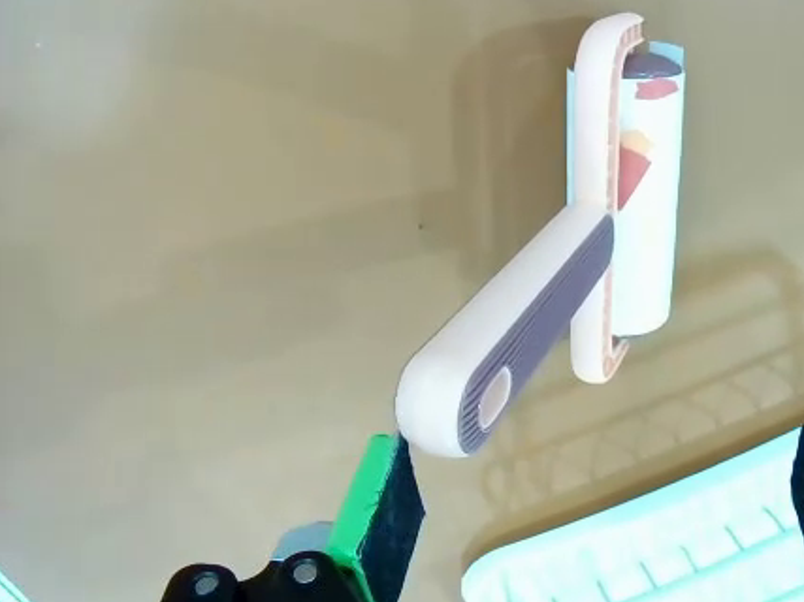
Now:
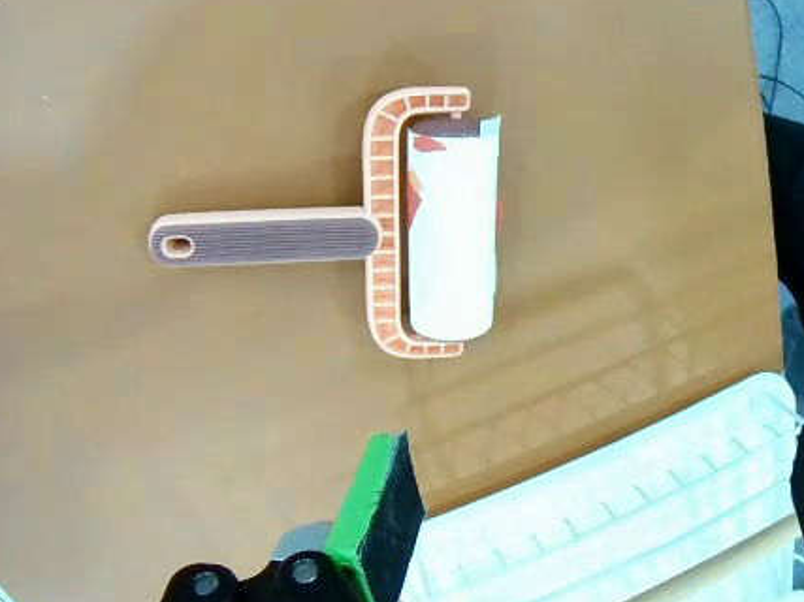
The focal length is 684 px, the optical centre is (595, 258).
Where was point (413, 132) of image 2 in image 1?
moved
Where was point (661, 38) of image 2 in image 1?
out of view
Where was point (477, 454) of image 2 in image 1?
[580, 467]
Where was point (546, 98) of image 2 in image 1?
[683, 32]
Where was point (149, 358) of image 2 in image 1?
[177, 356]
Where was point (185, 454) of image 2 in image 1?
[225, 467]
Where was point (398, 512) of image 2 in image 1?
on the gripper
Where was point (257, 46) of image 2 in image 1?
out of view
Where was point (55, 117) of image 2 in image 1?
[51, 63]
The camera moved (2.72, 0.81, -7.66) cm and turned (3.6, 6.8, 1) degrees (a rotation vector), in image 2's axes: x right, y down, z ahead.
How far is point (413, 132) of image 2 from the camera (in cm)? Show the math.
Match in image 1: it moved, so can't triangulate
Estimated depth ≈ 29.2 cm
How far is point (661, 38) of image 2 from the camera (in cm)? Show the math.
Match in image 1: out of view, so can't triangulate
Estimated depth ≈ 36.0 cm
